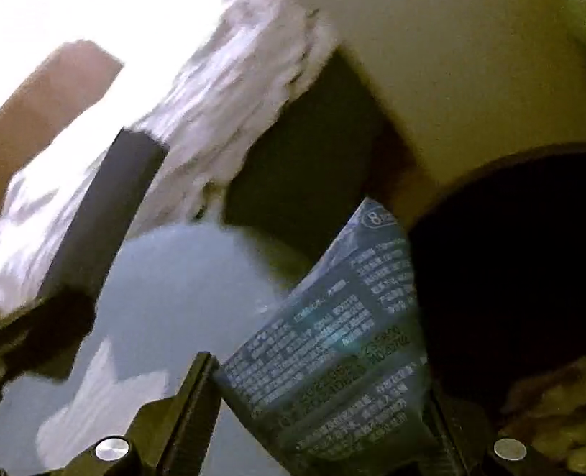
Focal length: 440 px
Who is nearer to the camera, the printed blue packet at x=338, y=354 or the black round bin at x=574, y=267?
the printed blue packet
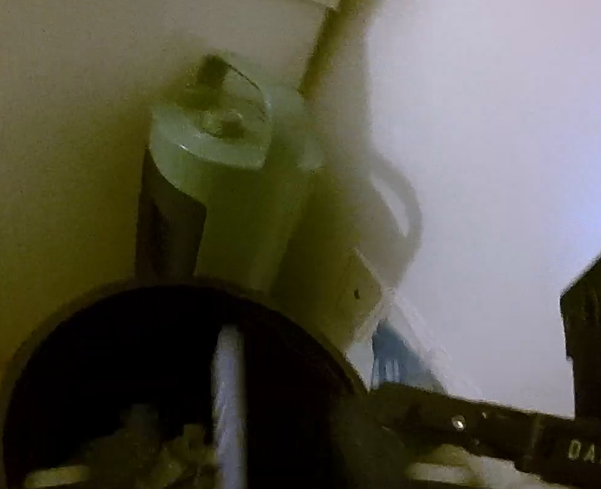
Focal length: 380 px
Who is nearer to the camera, the spot at x=375, y=171 or the round dark bin at x=12, y=390?
the round dark bin at x=12, y=390
